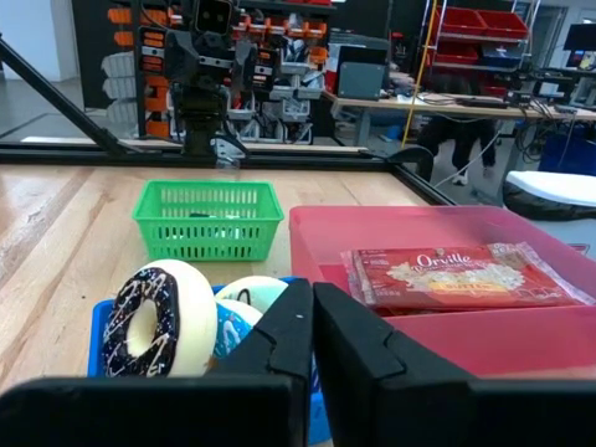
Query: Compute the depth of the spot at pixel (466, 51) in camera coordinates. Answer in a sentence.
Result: Looking through the camera, the spot at pixel (466, 51) is about 2.935 m away.
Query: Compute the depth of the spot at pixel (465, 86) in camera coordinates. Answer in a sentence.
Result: Looking through the camera, the spot at pixel (465, 86) is about 2.808 m away.
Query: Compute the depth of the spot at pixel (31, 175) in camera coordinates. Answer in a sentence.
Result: Looking through the camera, the spot at pixel (31, 175) is about 0.612 m away.
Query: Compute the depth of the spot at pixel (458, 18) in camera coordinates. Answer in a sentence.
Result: Looking through the camera, the spot at pixel (458, 18) is about 3.322 m away.
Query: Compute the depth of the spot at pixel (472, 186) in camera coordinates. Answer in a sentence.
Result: Looking through the camera, the spot at pixel (472, 186) is about 3.255 m away.
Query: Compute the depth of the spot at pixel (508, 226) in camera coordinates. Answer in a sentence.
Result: Looking through the camera, the spot at pixel (508, 226) is about 0.461 m away.
